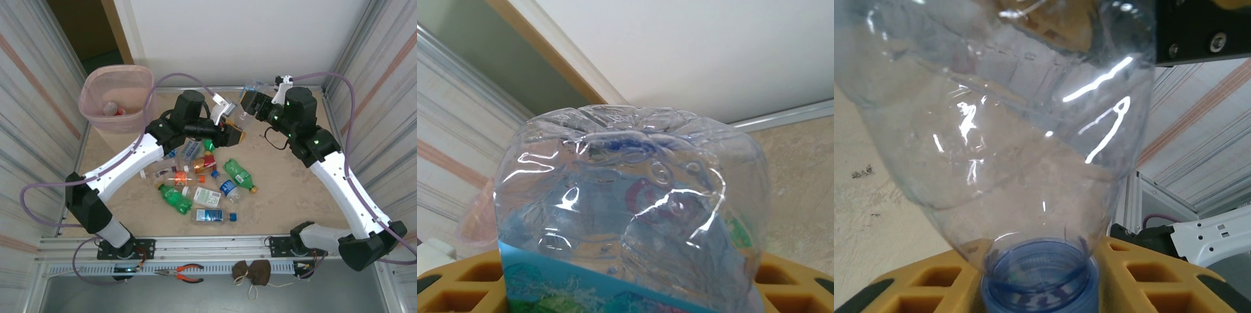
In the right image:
Question: Quick one: how much further out is pixel [920, 224] than pixel [1157, 277], in millimeters?
Answer: About 309 mm.

Question: Find the distance between pixel [920, 224] and pixel [1172, 167]. Answer in millimeters.
Answer: ~612 mm

Question: How far away does pixel [1208, 197] sit from the point where this was shot, in millimeters?
Answer: The camera is 688 mm from pixel [1208, 197].

Question: Report the depth value at pixel [896, 265]. Answer in millimeters.
Answer: 336 mm from the camera.

Question: Tell me how far into the scene pixel [874, 209] sits, measured from the camera. Answer in millimeters.
Answer: It's about 364 mm away.

Question: please estimate depth for pixel [872, 226]
Answer in millimeters.
Answer: I'd say 350 mm.

Question: What's the distance from my viewpoint to pixel [1172, 167], in millimeters?
Answer: I'd estimate 673 mm.

